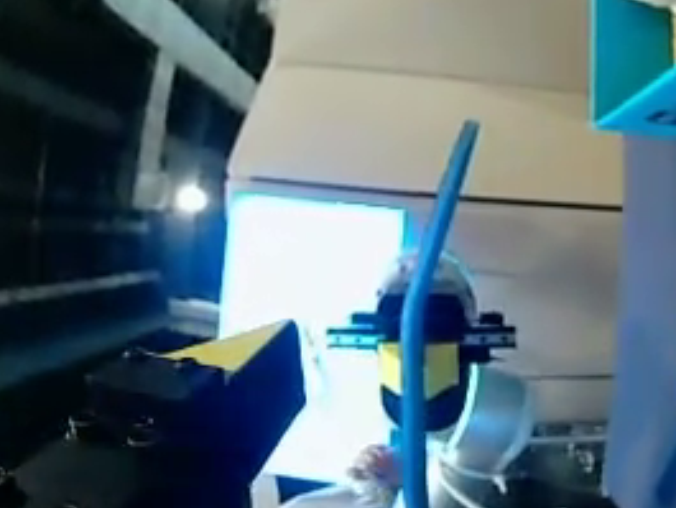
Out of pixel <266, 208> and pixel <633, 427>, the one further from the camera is pixel <266, 208>.
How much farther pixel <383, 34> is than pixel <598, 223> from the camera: 0.36 metres.
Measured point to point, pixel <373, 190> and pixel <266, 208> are 0.41 metres apart.
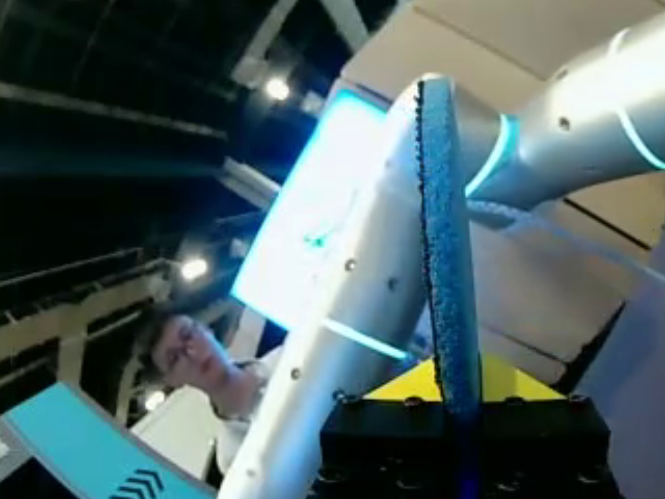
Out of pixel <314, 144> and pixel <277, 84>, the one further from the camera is pixel <277, 84>.
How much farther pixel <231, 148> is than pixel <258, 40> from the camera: 1.02 metres.
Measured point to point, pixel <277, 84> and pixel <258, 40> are 0.85 metres apart.
